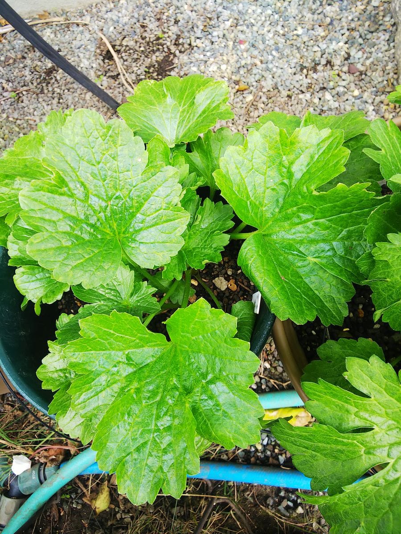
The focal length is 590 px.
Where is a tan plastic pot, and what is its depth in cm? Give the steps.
Location: (289, 353)
Opposite edges: (279, 319), (304, 401)
Apparent size = √((304 - 279)² + (401 - 319)²) = 86 px
Actual size ≈ 8.8 cm
Depth = focal length × actual size / apparent size = 590 × 8.8 / 86 = 60.4 cm
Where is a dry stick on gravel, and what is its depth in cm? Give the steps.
Location: (109, 47)
Opposite edges: (73, 20), (134, 90)
Apparent size = √((134 - 73)² + (90 - 20)²) = 93 px
Actual size ≈ 13.9 cm
Depth = focal length × actual size / apparent size = 590 × 13.9 / 93 = 88.2 cm
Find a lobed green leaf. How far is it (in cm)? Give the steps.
Location: (159, 393)
Opposite edges: (58, 405), (251, 382)
Apparent size = √((251 - 58)² + (405 - 382)²) = 194 px
Actual size ≈ 16.6 cm
Depth = focal length × actual size / apparent size = 590 × 16.6 / 194 = 50.5 cm
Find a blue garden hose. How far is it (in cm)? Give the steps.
Location: (240, 474)
Opposite edges: (86, 467), (309, 479)
Apparent size = √((309 - 86)² + (479 - 467)²) = 223 px
Actual size ≈ 28.2 cm
Depth = focal length × actual size / apparent size = 590 × 28.2 / 223 = 74.6 cm
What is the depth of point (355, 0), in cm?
90.4
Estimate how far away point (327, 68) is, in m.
0.875
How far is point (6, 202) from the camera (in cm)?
55.3
